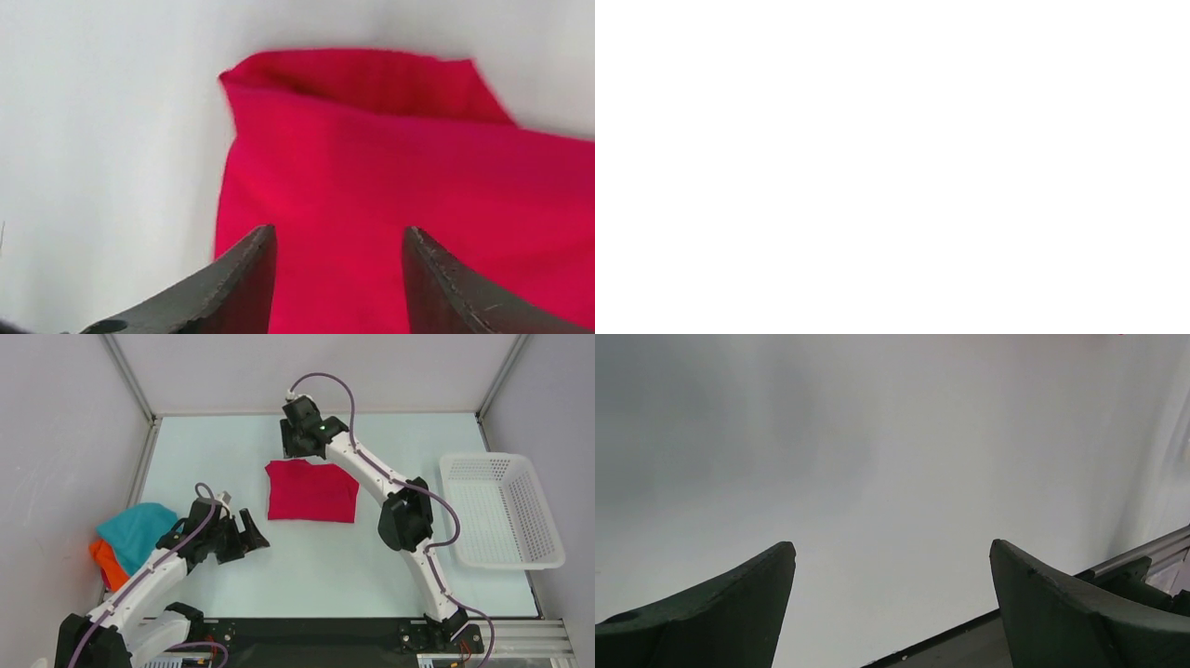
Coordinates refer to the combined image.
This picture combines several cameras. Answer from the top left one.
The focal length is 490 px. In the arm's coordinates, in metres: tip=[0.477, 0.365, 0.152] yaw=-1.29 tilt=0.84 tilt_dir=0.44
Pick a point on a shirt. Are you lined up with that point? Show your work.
Shirt: pixel (476, 189)
Going straight down, the gripper lands at: (376, 200)
Error right in the picture ≈ 0.049 m
Error up in the picture ≈ 0.006 m
Picture right, in the arm's axes = (cos(yaw), sin(yaw)) = (cos(-1.29), sin(-1.29)) = (0.277, -0.961)
Picture up, in the arm's axes = (-sin(yaw), cos(yaw)) = (0.961, 0.277)
Move = error right × picture right + error up × picture up = 0.049 × (0.277, -0.961) + 0.006 × (0.961, 0.277) = (0.019, -0.045) m
Target = tip + move = (0.477, 0.365) + (0.019, -0.045) = (0.496, 0.320) m
Length of the move = √(0.019² + (-0.045)²) = 0.049 m
Lined up (within 0.02 m)? 0.049 ≥ 0.02, so no
